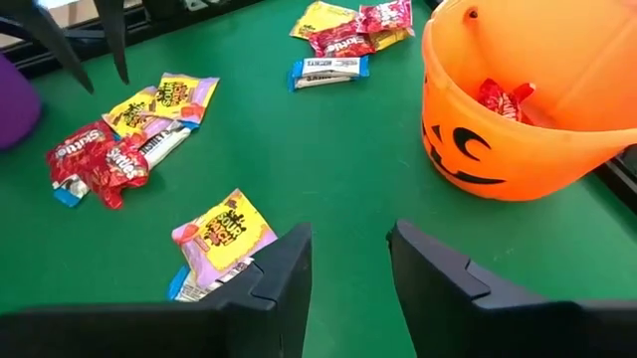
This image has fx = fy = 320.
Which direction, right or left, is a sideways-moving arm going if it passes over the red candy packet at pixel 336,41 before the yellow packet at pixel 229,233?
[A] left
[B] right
[A] left
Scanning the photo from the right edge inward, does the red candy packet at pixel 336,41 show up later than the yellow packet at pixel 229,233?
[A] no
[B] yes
[A] no
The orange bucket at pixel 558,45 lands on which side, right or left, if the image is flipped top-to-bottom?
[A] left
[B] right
[B] right
